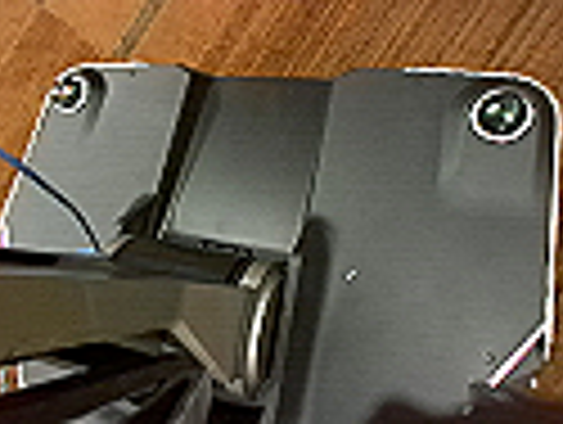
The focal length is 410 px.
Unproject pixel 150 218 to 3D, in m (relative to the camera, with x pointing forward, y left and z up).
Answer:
(0.476, 0.153, -0.008)

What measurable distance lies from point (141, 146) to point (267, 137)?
0.158 metres

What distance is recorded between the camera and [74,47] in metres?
0.934

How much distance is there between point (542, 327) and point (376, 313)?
14.1 cm

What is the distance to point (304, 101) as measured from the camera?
50.3 centimetres

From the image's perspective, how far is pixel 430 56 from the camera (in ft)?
2.323

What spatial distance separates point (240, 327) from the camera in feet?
1.030

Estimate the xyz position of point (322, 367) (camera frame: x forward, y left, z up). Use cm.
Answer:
(37.9, -3.8, -14.5)

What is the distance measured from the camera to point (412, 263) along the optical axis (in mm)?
391

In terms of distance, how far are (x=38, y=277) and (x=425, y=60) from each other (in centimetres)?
70.7

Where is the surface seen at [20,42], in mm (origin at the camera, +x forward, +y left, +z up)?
(989, 639, 414)

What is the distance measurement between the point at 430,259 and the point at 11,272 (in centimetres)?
33.9

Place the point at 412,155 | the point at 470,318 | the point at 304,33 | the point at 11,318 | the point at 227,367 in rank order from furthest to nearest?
1. the point at 304,33
2. the point at 412,155
3. the point at 470,318
4. the point at 227,367
5. the point at 11,318

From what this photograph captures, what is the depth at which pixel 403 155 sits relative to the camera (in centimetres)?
42.0

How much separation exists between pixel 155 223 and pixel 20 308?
32.5 cm

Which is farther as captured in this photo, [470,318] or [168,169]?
[168,169]

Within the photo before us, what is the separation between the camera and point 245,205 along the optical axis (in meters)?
0.478

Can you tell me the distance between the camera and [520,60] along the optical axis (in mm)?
663

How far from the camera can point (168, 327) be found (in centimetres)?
24.9

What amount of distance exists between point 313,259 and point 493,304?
0.168m

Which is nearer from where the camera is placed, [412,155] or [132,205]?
[412,155]

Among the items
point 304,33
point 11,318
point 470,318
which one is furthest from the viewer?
point 304,33

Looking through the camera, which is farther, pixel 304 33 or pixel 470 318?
pixel 304 33
